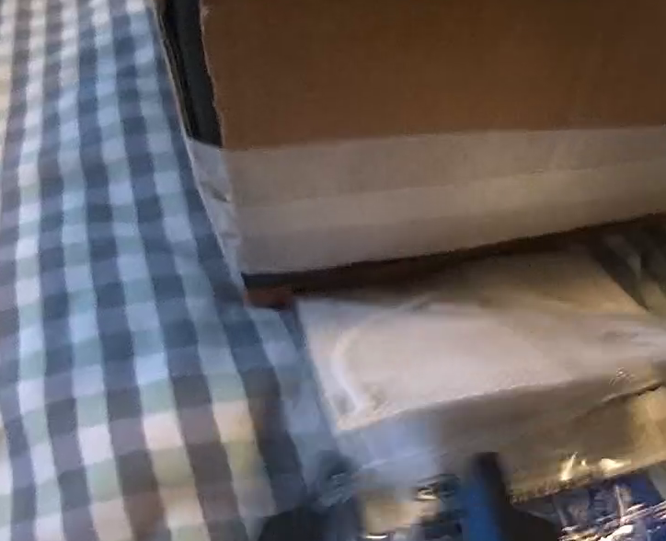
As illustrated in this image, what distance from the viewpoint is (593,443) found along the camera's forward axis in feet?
0.400

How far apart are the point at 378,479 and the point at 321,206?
0.064m

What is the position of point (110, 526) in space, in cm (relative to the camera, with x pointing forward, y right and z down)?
(12.0, -5.5, 6.0)

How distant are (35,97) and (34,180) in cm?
5.5

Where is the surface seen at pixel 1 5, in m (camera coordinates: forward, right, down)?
(0.259, -0.193, -0.154)

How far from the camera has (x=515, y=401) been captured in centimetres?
10.9

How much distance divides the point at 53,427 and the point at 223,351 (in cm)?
5.2

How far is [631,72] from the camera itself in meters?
0.113

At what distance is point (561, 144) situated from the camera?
0.130 meters

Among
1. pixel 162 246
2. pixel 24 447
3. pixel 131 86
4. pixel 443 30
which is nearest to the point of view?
pixel 443 30

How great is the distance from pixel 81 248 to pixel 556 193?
14.8 cm

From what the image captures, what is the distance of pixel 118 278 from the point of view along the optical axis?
0.169 m

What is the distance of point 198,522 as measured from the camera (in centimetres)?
12.4

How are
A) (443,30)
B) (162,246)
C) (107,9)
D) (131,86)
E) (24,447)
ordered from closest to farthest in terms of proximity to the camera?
(443,30) → (24,447) → (162,246) → (131,86) → (107,9)

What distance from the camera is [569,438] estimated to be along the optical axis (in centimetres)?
12.1

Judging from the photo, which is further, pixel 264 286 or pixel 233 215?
pixel 264 286

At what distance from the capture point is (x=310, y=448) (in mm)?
140

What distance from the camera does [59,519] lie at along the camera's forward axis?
0.398 ft

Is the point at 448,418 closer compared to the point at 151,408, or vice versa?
the point at 448,418

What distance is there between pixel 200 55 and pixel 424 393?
0.255 ft

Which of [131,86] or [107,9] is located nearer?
[131,86]

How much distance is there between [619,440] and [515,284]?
0.055m

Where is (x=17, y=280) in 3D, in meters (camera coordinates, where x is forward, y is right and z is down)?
(0.168, -0.105, 0.001)
